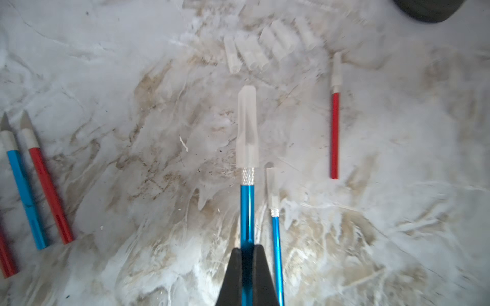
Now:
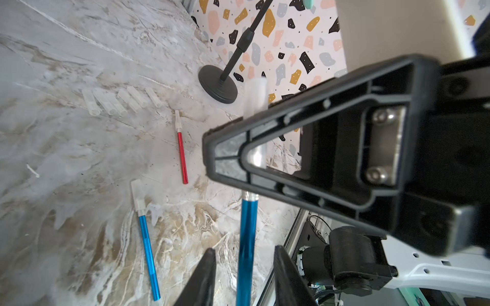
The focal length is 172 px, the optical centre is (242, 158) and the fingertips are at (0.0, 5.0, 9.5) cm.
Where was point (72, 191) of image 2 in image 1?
[212, 170]
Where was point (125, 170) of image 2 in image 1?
[261, 150]
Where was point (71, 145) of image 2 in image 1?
[212, 114]
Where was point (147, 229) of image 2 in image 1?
[279, 233]
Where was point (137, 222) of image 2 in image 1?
[269, 221]
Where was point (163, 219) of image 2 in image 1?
[298, 224]
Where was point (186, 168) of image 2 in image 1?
[338, 154]
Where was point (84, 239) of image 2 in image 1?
[220, 226]
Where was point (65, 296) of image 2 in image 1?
[204, 278]
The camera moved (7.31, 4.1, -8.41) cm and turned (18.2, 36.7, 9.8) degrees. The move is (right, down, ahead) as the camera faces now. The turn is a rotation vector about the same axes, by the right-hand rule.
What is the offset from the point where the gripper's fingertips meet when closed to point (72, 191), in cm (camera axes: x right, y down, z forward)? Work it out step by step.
Match in image 1: (212, 170)
Lens distortion: small
Without the rotation = (212, 170) rotated by (-18.2, -36.7, -9.8) degrees = (58, 272)
Parallax in y = 272 - 191 = 81 px
Pixels from centre = 272 - 158 = 114 px
Depth = (focal length · move down - pixels from centre · move ahead) / parallax = (172 · 4.1 - 114 · (-8.41)) / 81 = (705.2 - (-958.74)) / 81 = 1663.94 / 81 = 20.5 cm
Right of the camera ≈ -20.2 cm
Down from the camera ≈ 3.6 cm
From the fingertips = (right, down, depth) - fingertips = (-20.2, 3.6, 20.5) - (0.0, 5.0, 9.5) = (-20.2, -1.4, 11.0) cm
Is that point where the fingertips would close? no
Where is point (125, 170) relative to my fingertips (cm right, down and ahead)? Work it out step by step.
Match in image 1: (261, 150)
Lens distortion: small
Without the rotation = (261, 150) rotated by (-18.2, -36.7, -9.8) degrees = (142, 218)
Parallax in y = 218 - 170 = 48 px
Pixels from centre = 218 - 158 = 60 px
Depth = (focal length · move down - pixels from centre · move ahead) / parallax = (172 · 4.1 - 60 · (-8.41)) / 48 = (705.2 - (-504.6)) / 48 = 1209.8 / 48 = 25.2 cm
Right of the camera ≈ -17.0 cm
Down from the camera ≈ 1.6 cm
From the fingertips = (right, down, depth) - fingertips = (-17.0, 1.6, 25.2) - (0.0, 5.0, 9.5) = (-17.0, -3.4, 15.7) cm
Is that point where the fingertips would close? no
